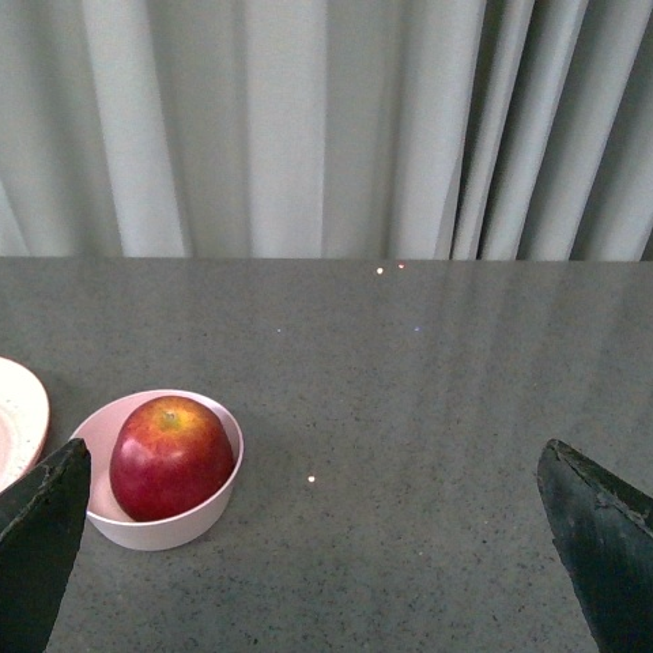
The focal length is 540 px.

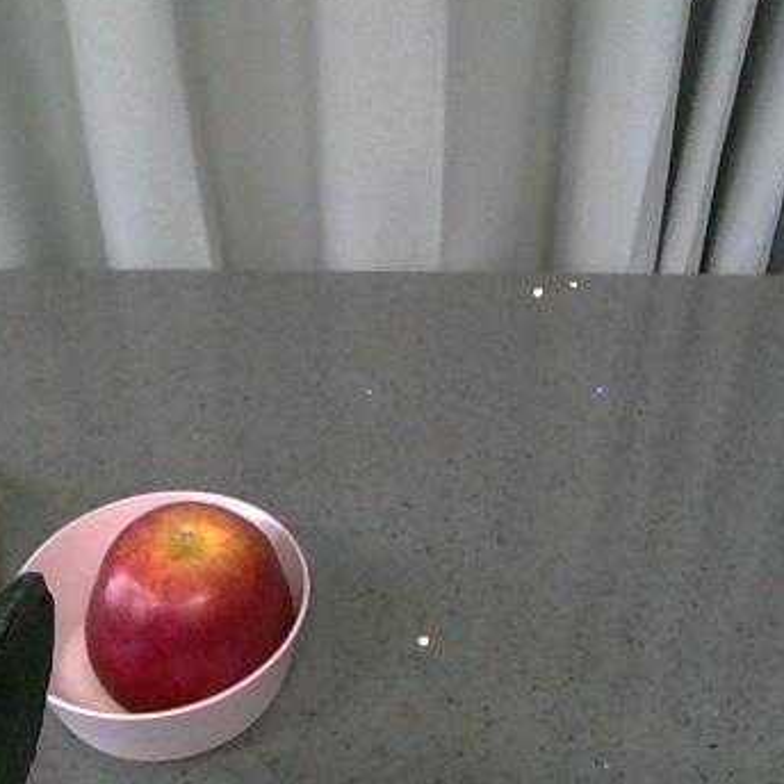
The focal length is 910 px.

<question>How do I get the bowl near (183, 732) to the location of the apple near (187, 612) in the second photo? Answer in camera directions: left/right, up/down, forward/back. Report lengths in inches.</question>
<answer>Right: 0.1 inches, up: 1.8 inches and back: 0.1 inches</answer>
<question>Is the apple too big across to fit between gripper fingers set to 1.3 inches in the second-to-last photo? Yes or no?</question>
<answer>Yes</answer>
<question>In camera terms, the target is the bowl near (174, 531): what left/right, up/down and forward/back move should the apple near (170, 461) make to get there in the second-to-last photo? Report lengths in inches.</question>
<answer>Right: 0.1 inches, down: 1.7 inches and forward: 0.1 inches</answer>
